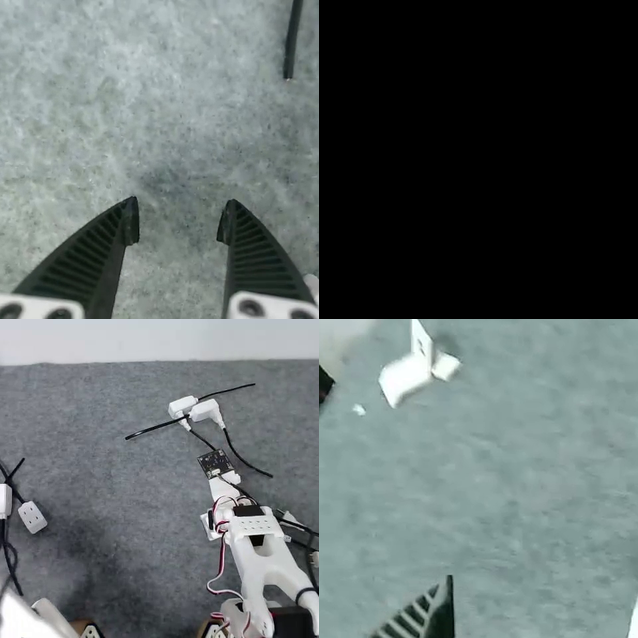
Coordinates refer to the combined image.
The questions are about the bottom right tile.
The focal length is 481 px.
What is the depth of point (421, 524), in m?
0.326
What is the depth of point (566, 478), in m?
0.291
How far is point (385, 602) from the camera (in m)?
0.313
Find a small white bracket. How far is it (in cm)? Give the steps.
Position in the image: (417, 364)
Edges: (384, 396), (435, 344)
Size in pixels = √((435 − 384)² + (396 − 344)²) = 73 px
Actual size ≈ 5.8 cm
Depth = focal length × actual size ÷ size in pixels = 481 × 5.8 ÷ 73 = 38.2 cm
